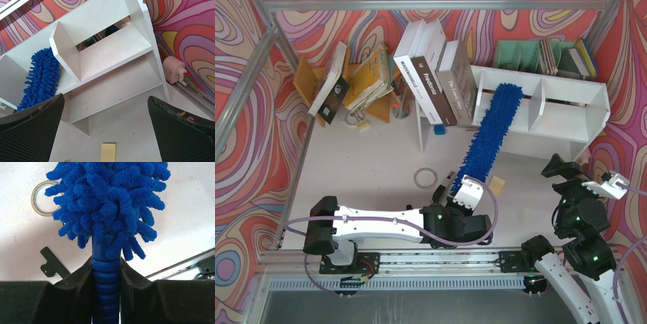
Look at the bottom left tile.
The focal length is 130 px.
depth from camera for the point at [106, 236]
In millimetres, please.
102 millimetres
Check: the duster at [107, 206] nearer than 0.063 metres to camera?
no
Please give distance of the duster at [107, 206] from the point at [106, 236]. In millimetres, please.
23 millimetres
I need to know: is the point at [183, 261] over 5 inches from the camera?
yes
